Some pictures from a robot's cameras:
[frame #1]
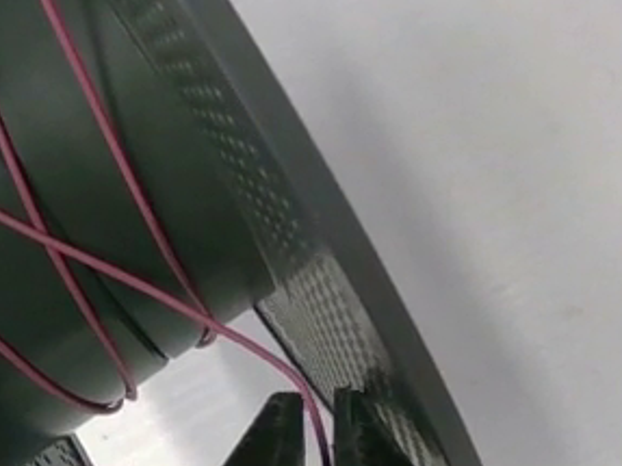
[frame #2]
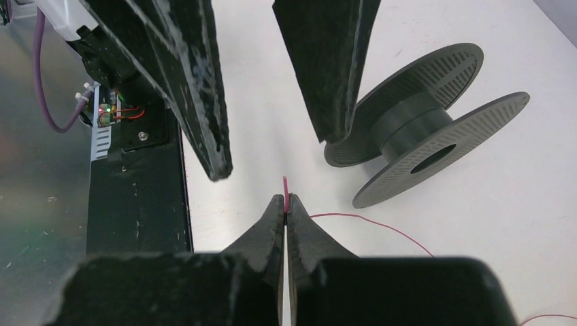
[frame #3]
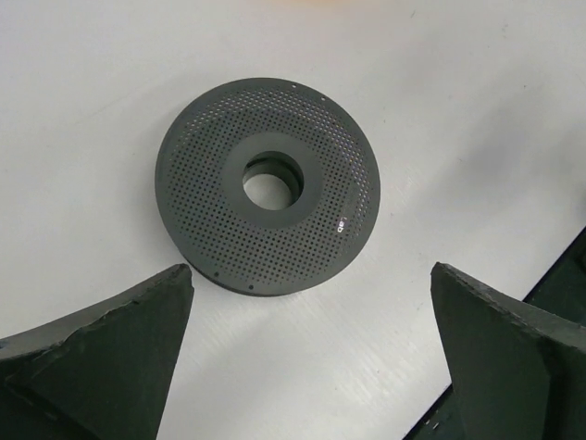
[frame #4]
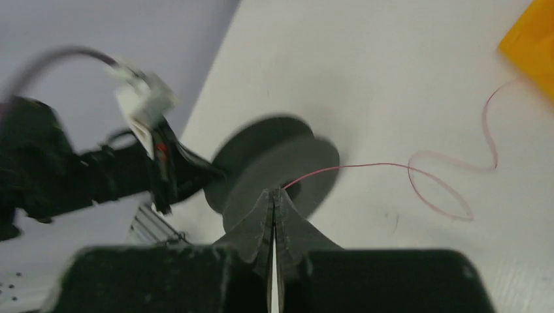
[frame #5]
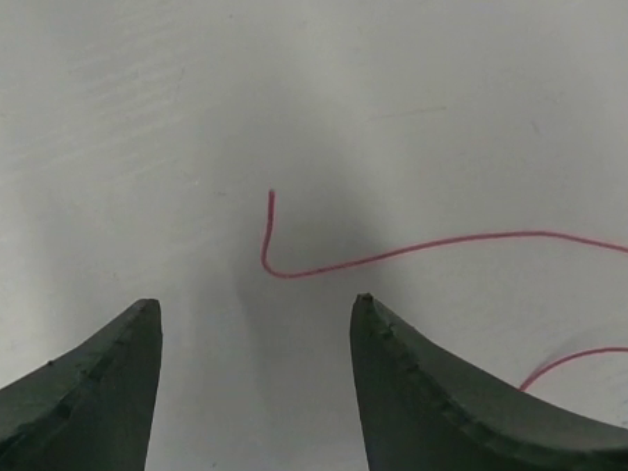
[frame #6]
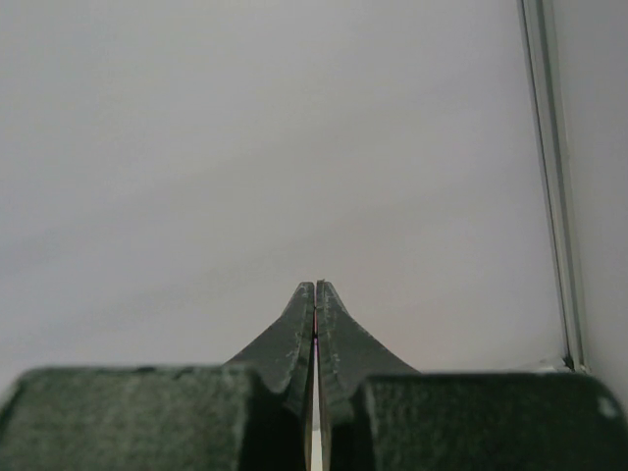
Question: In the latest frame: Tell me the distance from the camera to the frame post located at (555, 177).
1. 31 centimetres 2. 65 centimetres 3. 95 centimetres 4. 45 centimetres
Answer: 2

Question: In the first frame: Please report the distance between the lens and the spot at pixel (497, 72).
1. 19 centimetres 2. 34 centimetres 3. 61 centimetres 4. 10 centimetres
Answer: 2

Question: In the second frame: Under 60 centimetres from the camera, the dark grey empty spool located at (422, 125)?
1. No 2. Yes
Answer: 2

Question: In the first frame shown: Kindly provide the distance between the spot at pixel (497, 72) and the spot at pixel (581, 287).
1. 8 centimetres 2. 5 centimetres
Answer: 1

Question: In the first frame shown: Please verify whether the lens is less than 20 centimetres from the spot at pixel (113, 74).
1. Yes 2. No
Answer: 1

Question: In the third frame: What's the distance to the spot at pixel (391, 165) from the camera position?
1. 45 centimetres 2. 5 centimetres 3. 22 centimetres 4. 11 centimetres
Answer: 1

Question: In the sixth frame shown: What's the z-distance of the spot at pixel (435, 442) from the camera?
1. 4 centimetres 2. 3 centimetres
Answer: 2

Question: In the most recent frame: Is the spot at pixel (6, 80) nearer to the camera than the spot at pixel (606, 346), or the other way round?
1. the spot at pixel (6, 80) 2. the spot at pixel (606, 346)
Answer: 1

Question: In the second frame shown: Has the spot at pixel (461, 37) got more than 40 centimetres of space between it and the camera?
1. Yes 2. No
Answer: 1

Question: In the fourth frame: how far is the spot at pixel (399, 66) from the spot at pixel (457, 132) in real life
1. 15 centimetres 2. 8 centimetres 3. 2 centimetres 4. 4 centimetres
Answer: 1

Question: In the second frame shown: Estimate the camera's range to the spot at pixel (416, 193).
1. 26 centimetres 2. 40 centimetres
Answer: 2

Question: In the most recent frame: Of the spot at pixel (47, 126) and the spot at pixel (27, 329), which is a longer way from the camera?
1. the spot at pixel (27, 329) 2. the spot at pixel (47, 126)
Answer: 1

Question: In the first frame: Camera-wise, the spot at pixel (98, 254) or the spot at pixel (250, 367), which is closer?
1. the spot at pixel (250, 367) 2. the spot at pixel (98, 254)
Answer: 2

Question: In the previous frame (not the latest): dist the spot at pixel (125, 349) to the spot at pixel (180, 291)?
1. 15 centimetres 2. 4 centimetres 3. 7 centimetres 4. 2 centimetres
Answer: 3

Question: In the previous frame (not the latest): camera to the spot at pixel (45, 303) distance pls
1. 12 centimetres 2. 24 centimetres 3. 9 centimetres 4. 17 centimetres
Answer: 4

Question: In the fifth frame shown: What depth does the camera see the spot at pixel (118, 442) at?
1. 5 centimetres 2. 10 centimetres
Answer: 2

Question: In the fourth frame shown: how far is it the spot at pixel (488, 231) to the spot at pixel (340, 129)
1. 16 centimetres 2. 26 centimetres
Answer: 2

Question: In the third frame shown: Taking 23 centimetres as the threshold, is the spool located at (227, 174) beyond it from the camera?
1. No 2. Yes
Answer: 2

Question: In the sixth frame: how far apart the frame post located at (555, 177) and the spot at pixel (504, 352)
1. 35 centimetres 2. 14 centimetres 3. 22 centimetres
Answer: 1

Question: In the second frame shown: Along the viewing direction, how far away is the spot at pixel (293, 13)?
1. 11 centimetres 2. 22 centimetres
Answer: 1

